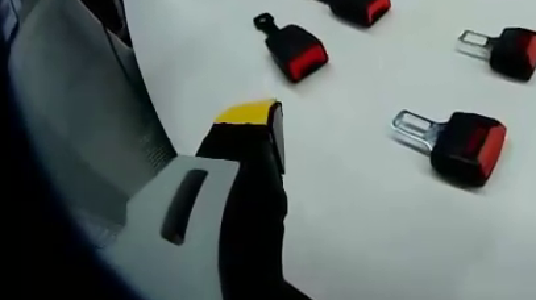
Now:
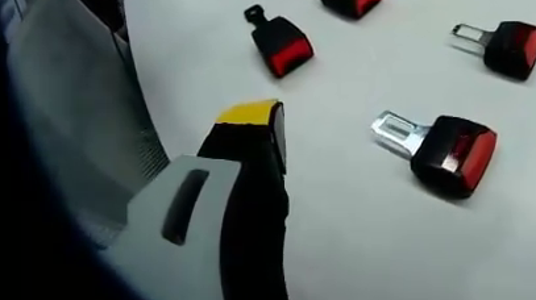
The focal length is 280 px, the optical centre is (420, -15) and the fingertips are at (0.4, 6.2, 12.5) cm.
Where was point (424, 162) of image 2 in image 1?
[442, 154]
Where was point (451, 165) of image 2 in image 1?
[467, 155]
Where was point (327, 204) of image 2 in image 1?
[349, 198]
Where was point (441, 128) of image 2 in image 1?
[457, 123]
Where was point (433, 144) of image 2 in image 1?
[450, 138]
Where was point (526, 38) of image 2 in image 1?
[527, 43]
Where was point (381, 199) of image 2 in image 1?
[401, 191]
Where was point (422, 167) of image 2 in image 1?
[440, 160]
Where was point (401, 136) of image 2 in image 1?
[418, 133]
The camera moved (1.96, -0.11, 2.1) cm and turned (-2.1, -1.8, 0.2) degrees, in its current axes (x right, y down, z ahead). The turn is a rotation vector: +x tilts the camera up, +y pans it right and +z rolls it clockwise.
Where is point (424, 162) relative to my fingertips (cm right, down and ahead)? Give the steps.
In image 1: (442, 154)
Lens distortion: too large to triangulate
Estimated depth: about 15.4 cm
Right of the camera: about 0.3 cm
Down from the camera: about 11.4 cm
Offset = (right, down, depth) - fingertips = (0.3, 11.4, 15.4) - (0.4, 6.2, 12.5) = (-0.1, 5.2, 2.9) cm
Would the fingertips close on that exact spot? no
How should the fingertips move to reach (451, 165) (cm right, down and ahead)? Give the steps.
In image 1: (467, 155)
Lens distortion: too large to triangulate
Estimated depth: about 14.7 cm
Right of the camera: about 1.9 cm
Down from the camera: about 11.2 cm
Offset = (right, down, depth) - fingertips = (1.9, 11.2, 14.7) - (0.4, 6.2, 12.5) = (1.5, 5.0, 2.2) cm
Would the fingertips close on that exact spot? no
